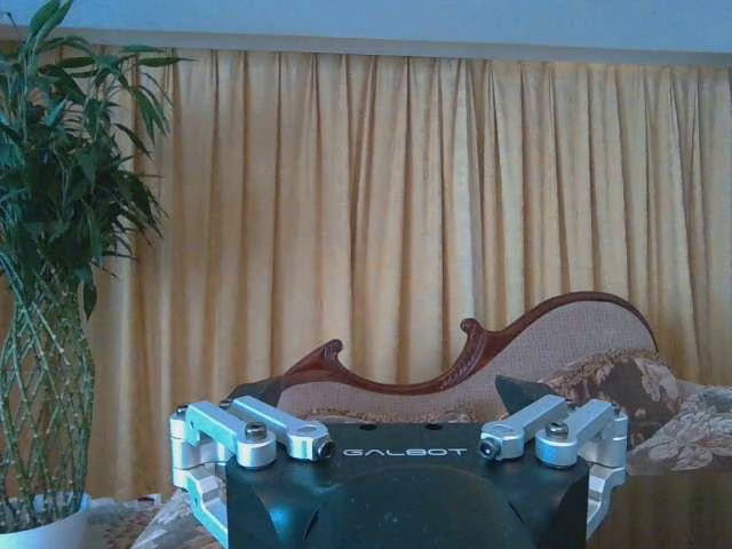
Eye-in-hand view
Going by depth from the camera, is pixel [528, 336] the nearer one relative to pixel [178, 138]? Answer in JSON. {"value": true}
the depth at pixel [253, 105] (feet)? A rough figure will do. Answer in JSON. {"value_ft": 8}
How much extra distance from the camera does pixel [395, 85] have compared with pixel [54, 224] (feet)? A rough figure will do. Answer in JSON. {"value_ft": 3}
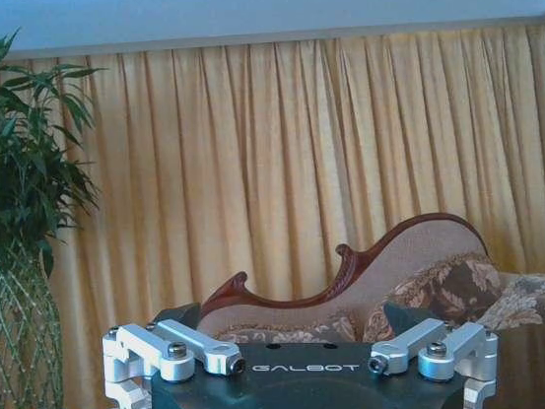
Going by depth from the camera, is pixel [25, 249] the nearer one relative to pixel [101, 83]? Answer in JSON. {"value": true}
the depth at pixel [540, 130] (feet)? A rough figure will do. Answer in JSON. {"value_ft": 9}
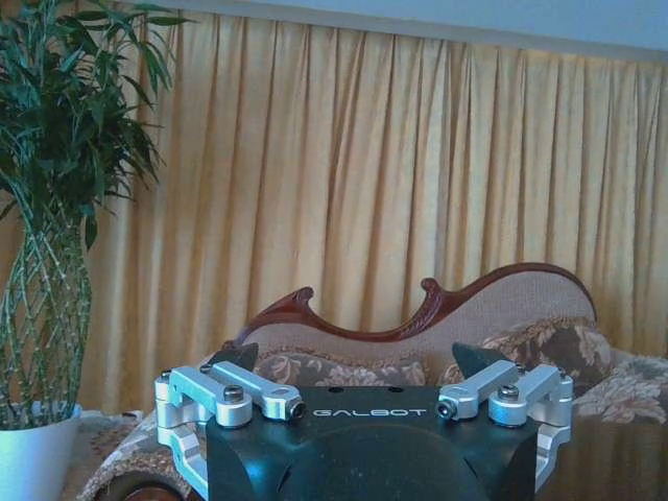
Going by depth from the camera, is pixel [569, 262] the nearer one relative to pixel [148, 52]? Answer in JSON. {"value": false}
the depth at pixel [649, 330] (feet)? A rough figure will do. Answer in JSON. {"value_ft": 8}
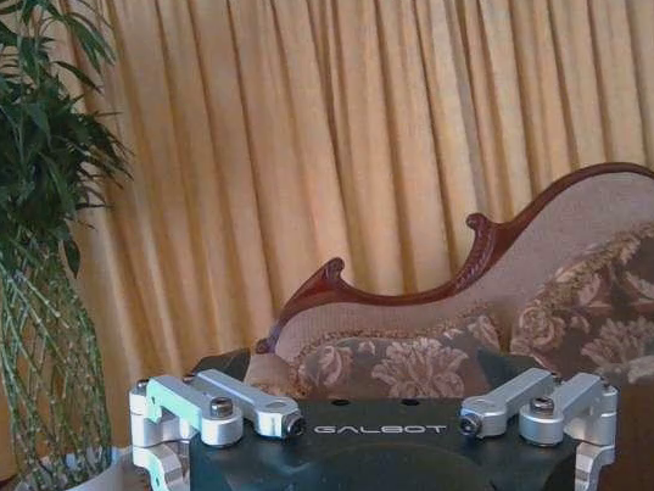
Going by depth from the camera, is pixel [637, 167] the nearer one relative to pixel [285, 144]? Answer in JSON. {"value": true}
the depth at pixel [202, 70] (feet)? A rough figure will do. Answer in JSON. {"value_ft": 7}
